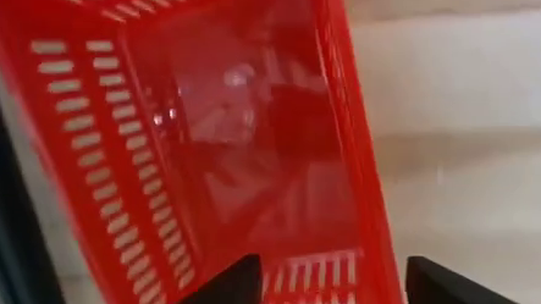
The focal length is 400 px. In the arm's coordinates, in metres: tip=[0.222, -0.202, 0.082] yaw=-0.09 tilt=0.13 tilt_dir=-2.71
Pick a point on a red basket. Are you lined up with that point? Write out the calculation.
Red basket: pixel (198, 138)
Going straight down, the gripper lands at: (342, 164)
Gap right in the picture ≈ -0.074 m
Gap up in the picture ≈ 0.010 m
Picture right, in the arm's axes = (cos(yaw), sin(yaw)) = (cos(-0.09), sin(-0.09)) = (0.996, -0.090)
Picture up, in the arm's axes = (-sin(yaw), cos(yaw)) = (0.090, 0.996)
Move = gap right · picture right + gap up · picture up = -0.074 · (0.996, -0.090) + 0.010 · (0.090, 0.996) = (-0.073, 0.017) m
Goal = tip + move = (0.222, -0.202) + (-0.073, 0.017) = (0.149, -0.185) m
Distance to move = √((-0.073)² + 0.017²) = 0.075 m
Lined up (within 0.02 m)? 0.075 ≥ 0.02, so no
